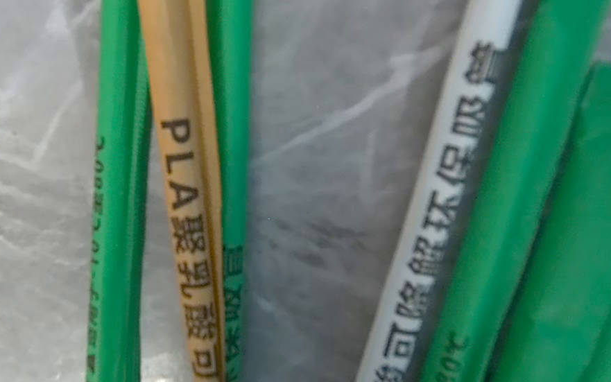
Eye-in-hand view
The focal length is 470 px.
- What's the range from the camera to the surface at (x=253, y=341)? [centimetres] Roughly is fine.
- Approximately 9 cm.
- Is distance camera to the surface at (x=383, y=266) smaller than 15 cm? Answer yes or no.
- Yes.
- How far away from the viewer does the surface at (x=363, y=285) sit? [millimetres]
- Approximately 91 mm.
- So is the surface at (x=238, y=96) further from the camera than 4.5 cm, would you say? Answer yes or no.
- Yes.
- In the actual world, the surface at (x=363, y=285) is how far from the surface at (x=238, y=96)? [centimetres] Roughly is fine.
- Approximately 4 cm.
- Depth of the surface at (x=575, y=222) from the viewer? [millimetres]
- Approximately 84 mm.
